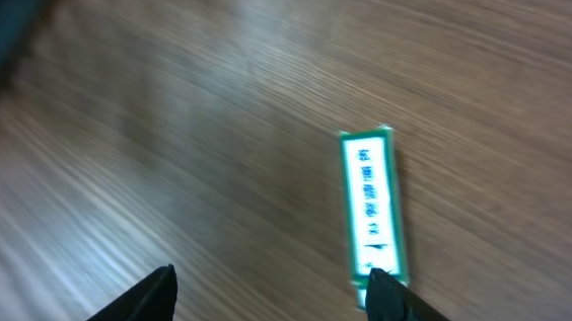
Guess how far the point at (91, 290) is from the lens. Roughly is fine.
0.26 meters
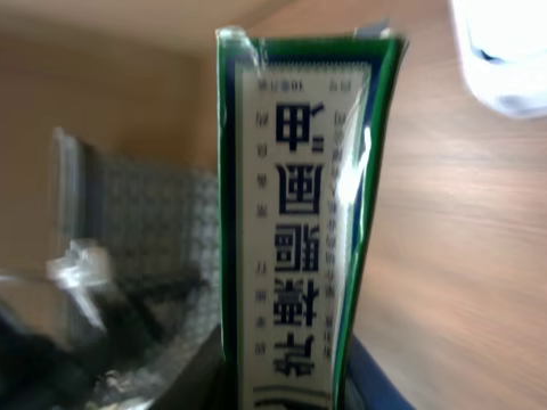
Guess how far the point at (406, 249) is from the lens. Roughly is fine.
0.37 meters
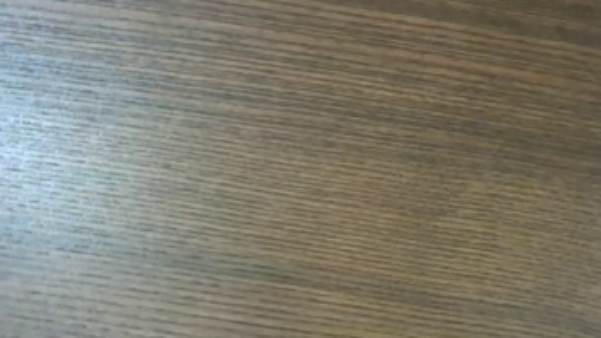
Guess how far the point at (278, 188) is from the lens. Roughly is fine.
0.21 meters
